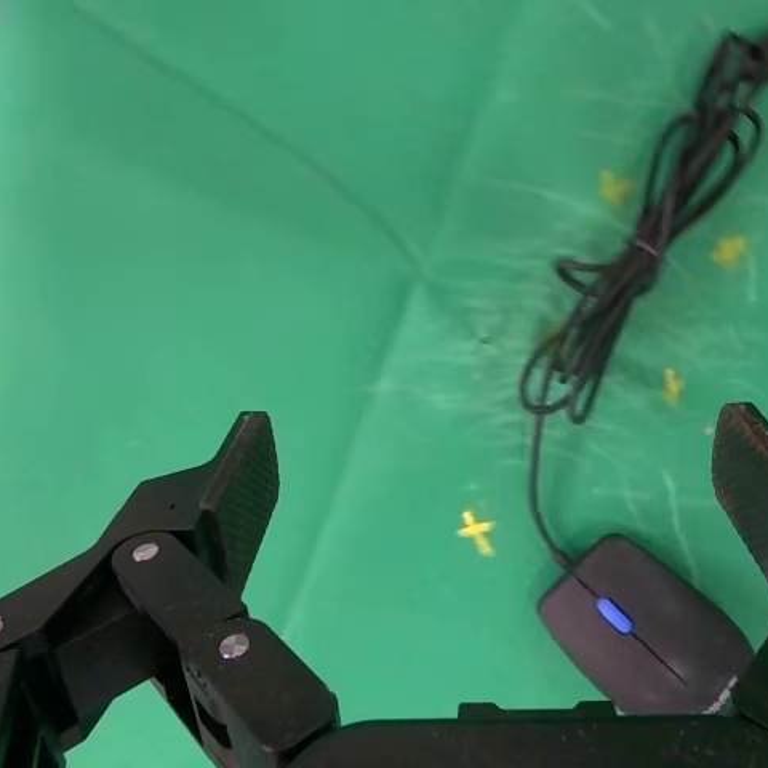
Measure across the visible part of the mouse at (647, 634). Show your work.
Real size ≈ 6.0 cm
Edges: (595, 687), (693, 589)
Size in the image = √((693 - 595)² + (687 - 589)²) = 139 px
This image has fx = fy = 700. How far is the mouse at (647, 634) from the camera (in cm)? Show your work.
Distance from the camera = focal length · real size / size in the image = 700 · 6.0 / 139 = 30.2 cm
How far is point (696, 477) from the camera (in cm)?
29.4
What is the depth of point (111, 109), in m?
0.225
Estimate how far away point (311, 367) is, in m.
0.257
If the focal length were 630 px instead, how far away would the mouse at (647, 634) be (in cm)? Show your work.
Distance from the camera = focal length · real size / size in the image = 630 · 6.0 / 139 = 27.2 cm
